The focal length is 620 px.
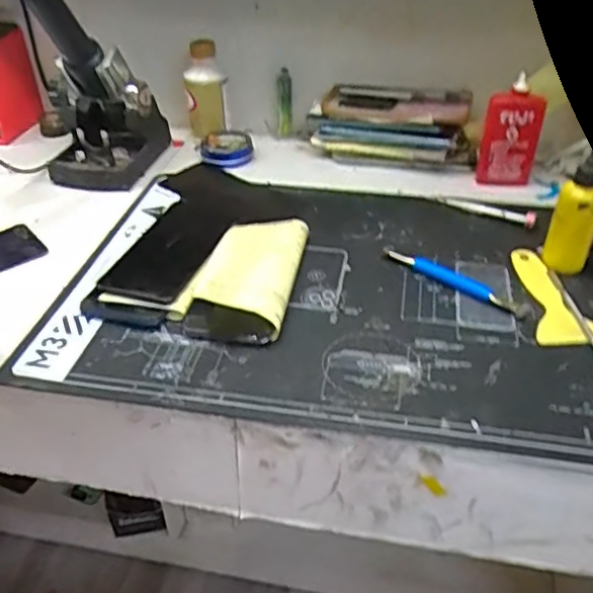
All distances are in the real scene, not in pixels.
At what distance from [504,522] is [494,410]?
0.274 feet

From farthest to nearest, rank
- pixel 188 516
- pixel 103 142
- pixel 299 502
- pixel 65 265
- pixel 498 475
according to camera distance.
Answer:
1. pixel 188 516
2. pixel 103 142
3. pixel 65 265
4. pixel 299 502
5. pixel 498 475

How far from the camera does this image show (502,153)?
648mm

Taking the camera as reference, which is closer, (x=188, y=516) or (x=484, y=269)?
(x=484, y=269)

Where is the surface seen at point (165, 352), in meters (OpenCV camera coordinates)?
(-0.100, 0.043, 0.472)

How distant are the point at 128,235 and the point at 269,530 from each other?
0.732 m

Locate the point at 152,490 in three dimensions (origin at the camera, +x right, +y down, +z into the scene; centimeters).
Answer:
(-11.7, 15.7, 49.9)

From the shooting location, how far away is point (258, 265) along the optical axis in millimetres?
498

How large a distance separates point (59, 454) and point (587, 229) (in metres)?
0.470

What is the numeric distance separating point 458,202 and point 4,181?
47.6 centimetres

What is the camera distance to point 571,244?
52.5 cm

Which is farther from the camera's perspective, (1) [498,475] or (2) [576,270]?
(2) [576,270]

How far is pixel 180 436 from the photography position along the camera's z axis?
0.452 meters

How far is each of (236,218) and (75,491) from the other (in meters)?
0.779

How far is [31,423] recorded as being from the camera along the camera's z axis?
1.538 feet

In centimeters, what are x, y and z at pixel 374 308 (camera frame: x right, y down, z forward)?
(6.5, 1.0, 51.1)

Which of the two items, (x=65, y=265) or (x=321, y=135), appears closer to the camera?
(x=65, y=265)

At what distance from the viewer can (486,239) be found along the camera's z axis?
58.9 centimetres

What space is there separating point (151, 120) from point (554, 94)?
46.3 cm

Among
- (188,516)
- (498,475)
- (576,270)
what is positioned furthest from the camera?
(188,516)

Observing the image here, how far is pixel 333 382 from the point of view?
448 mm

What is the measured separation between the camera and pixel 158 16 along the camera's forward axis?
807 millimetres

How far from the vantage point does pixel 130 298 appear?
0.510 meters
